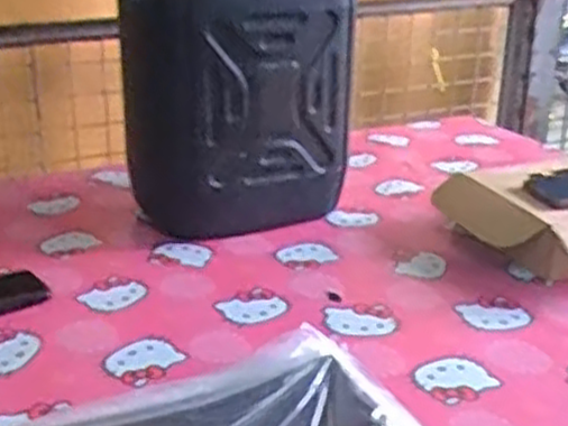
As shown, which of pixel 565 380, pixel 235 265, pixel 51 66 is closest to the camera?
pixel 565 380

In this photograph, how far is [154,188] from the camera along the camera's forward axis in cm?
124.9

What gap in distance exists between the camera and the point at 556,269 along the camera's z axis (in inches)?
41.95

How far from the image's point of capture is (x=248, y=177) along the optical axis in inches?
45.52

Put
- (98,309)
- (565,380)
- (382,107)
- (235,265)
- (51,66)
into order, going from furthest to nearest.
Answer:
(382,107) > (51,66) > (235,265) > (98,309) > (565,380)

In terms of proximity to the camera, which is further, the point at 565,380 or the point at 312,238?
the point at 312,238

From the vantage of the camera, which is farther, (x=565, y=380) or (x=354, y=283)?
(x=354, y=283)

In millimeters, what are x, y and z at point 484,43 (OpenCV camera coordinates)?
(427, -363, 1852)

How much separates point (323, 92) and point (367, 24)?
604 millimetres

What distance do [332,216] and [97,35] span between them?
0.539 metres

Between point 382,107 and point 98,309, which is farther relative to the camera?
point 382,107

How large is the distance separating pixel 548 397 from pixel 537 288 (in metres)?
0.246

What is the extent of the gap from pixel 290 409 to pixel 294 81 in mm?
510

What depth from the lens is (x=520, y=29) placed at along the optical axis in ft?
6.007

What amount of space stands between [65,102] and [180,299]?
0.589 m

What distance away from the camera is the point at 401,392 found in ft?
2.747

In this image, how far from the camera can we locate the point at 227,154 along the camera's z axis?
113.2cm

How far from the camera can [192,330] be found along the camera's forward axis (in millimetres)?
963

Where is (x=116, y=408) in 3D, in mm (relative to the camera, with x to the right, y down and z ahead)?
(-145, 169, 748)

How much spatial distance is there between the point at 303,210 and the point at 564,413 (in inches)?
20.11

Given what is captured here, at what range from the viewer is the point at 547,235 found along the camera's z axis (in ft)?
3.497

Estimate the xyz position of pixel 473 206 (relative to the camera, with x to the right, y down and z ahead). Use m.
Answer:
(0.247, -0.008, 1.137)

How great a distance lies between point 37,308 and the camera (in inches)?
39.52
